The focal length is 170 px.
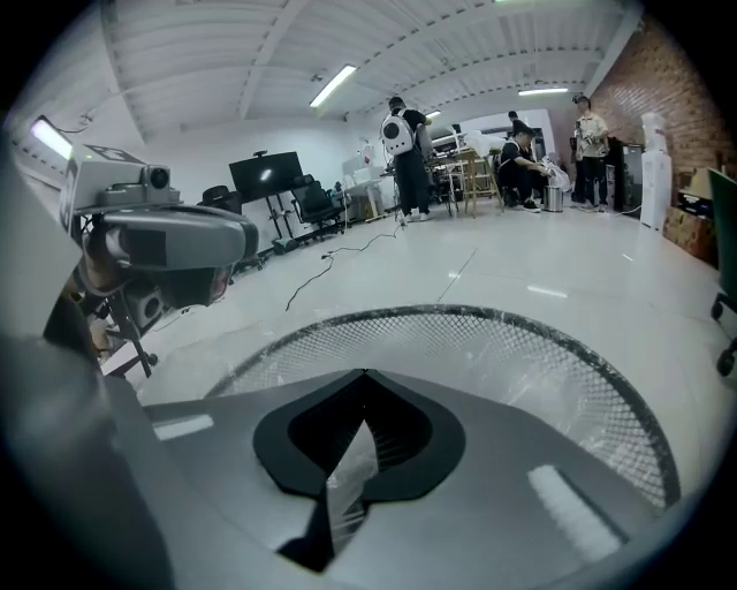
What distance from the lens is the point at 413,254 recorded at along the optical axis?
3.441 ft

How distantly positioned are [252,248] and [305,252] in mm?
2171

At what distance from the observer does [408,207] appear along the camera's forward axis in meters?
2.193

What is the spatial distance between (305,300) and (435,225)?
60.64 inches

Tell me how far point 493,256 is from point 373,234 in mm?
1469

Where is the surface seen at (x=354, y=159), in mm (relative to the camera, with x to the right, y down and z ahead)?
(-318, -2933, 3432)

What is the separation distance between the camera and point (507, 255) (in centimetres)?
72.1

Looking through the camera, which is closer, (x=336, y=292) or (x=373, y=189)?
(x=336, y=292)

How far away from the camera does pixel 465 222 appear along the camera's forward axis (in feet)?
4.989

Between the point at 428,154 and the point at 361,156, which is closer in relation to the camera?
the point at 428,154

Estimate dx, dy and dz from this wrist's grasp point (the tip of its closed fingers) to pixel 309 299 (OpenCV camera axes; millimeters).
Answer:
(-287, 3, 734)

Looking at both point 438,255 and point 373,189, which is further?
point 373,189

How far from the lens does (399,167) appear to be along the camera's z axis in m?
1.934

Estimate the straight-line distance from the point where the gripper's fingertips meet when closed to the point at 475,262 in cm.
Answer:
84.0

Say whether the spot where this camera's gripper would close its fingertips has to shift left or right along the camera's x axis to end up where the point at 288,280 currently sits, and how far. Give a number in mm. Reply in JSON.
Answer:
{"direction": "left", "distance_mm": 588}

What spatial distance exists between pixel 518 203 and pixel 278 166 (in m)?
3.855

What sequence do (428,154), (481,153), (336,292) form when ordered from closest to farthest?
(336,292) → (481,153) → (428,154)

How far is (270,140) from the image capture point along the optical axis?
8.262 ft

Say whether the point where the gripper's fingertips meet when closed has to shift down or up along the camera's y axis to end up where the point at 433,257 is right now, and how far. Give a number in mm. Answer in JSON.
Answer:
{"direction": "up", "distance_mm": 221}

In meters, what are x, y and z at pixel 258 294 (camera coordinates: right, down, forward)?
(-0.796, 0.048, 1.139)

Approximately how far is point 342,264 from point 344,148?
4083 millimetres

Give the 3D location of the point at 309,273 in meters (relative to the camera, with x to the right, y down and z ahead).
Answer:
(-0.432, -0.104, 1.233)

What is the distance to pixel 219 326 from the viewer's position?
2.657ft

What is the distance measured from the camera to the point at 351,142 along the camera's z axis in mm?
3666

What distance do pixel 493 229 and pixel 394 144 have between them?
5.003ft

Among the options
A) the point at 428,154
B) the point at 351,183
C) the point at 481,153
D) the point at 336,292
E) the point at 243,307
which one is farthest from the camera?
the point at 351,183

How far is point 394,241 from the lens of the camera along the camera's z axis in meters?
1.457
